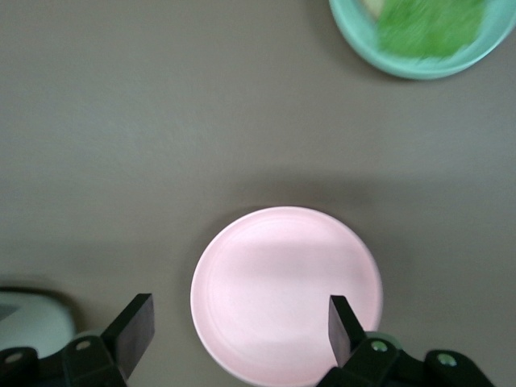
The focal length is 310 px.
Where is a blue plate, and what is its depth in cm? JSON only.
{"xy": [357, 26], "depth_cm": 31.4}
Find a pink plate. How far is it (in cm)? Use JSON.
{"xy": [268, 274], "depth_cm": 34.5}
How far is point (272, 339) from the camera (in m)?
0.35
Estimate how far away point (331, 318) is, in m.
0.14
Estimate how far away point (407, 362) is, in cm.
10.4
